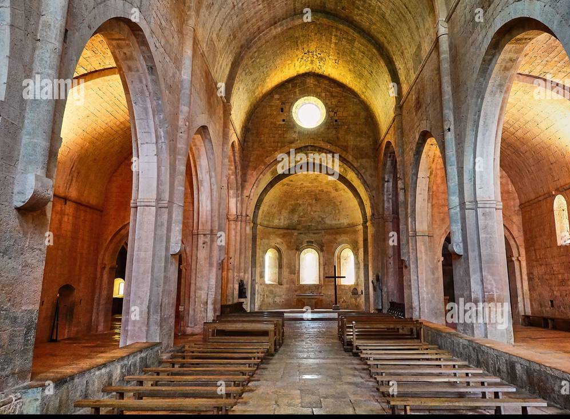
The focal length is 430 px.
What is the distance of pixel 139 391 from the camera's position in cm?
572

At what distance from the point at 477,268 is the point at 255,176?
13.7m

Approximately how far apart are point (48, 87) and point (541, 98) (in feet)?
41.6

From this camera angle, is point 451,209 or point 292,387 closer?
point 292,387

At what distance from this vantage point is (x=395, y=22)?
45.6 ft

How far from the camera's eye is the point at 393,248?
1951 cm

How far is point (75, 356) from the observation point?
8.42 metres

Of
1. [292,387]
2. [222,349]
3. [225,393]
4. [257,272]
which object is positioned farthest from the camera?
[257,272]

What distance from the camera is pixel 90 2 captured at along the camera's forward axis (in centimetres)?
603

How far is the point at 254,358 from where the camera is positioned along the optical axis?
8017 mm

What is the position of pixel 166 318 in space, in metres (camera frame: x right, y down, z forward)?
(-2.47, 2.27, 9.32)

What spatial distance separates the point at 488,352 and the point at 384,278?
12320mm

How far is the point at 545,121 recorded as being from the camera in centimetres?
1295

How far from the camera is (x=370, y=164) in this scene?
69.6 feet

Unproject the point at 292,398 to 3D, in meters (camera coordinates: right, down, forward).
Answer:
(0.12, 2.72, 6.37)

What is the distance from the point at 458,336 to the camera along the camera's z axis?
30.1ft

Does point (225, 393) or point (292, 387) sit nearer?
point (225, 393)

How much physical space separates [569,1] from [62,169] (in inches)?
536

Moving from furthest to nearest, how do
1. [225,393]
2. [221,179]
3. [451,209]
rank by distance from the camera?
[221,179], [451,209], [225,393]

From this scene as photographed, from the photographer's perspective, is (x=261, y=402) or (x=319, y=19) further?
(x=319, y=19)

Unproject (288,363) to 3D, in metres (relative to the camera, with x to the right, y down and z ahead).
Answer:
(0.08, 3.19, 9.13)

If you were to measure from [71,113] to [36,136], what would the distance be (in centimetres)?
908

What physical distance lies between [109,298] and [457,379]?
13975mm
